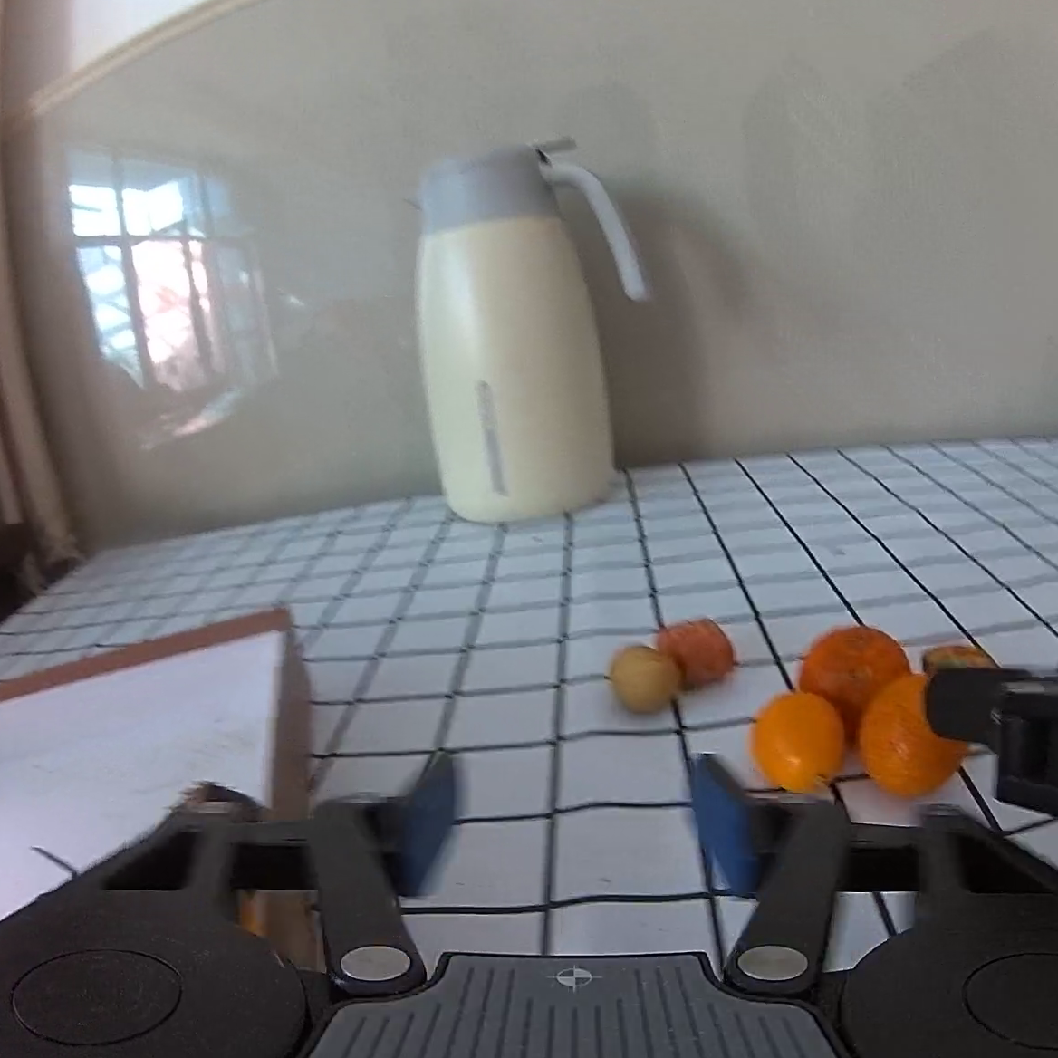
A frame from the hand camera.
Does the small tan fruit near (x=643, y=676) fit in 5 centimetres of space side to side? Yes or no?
Yes.
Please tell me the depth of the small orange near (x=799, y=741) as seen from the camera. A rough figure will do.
It's roughly 20 centimetres from the lens.
